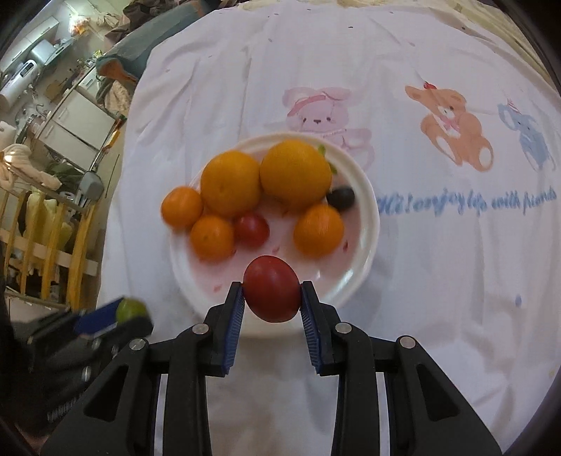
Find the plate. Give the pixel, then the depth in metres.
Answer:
(365,267), 0.145 metres

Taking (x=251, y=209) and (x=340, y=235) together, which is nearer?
(x=340, y=235)

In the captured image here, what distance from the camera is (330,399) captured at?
133mm

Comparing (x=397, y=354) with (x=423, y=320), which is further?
(x=423, y=320)

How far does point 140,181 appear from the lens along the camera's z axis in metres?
0.260

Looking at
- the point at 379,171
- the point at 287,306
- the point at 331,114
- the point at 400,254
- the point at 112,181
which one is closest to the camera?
the point at 287,306

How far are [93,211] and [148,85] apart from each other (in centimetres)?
119.0

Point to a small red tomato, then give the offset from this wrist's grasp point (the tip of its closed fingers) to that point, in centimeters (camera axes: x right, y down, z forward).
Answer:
(251,230), offset (-1.9, -3.9, 5.8)

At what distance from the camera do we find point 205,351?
6.9 centimetres

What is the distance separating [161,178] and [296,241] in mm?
210

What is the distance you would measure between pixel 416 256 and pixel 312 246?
0.086 m

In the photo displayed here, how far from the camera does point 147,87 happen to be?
0.997ft

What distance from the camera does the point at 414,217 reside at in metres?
0.154

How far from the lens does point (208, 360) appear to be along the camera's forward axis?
65mm

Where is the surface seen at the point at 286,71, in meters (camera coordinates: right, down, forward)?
(0.022, -0.251, 0.265)

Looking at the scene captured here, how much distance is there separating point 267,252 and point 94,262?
1499mm

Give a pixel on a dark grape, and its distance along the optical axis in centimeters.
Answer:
(341, 198), 16.8 centimeters

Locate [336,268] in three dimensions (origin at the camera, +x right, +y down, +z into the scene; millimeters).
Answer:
(51, 28, 167)

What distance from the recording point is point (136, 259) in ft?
0.742

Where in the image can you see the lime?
(130, 309)

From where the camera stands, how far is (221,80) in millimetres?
300
